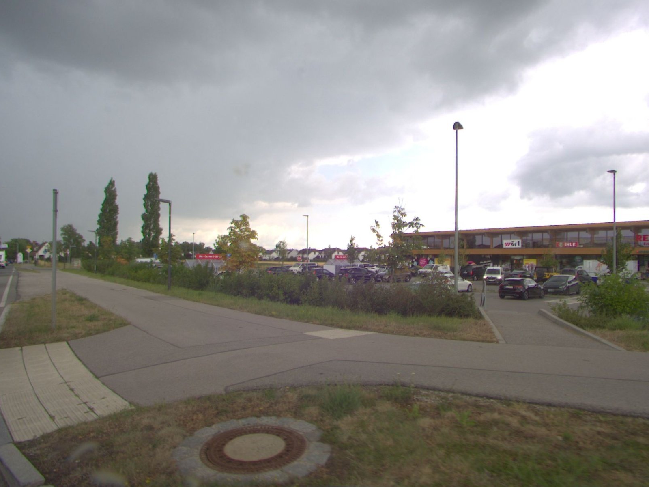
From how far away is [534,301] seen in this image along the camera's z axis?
85.0ft

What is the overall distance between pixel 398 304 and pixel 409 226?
4790 mm

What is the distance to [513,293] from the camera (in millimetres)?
26238

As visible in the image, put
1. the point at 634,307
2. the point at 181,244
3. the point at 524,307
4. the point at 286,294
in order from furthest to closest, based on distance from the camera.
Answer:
the point at 181,244 → the point at 524,307 → the point at 286,294 → the point at 634,307

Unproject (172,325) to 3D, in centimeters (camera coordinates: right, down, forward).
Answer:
(-318, 165, 841)

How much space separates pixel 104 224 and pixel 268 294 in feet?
219

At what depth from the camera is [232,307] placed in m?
12.0

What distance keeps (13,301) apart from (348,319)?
11.1m

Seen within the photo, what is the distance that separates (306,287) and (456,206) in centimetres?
742

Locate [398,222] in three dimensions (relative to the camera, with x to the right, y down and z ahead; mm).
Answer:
(2897, -774, 15381)

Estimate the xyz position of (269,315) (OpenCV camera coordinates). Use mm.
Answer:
(-1432, 1795, 10362)

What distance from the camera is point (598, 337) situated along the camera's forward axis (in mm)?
7378

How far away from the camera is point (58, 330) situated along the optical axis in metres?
7.50

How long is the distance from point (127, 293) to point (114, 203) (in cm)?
6319

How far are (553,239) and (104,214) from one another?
78.7 meters

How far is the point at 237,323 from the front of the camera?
8.89 meters

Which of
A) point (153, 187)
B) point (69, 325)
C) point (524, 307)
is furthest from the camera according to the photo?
point (153, 187)

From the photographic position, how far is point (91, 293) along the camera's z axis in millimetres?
16580

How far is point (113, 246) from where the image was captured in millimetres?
59330

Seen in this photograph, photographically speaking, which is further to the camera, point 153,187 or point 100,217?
point 153,187

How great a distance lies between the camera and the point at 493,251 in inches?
2637

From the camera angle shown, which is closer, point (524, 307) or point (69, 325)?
point (69, 325)

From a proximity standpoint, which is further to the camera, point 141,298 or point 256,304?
point 141,298
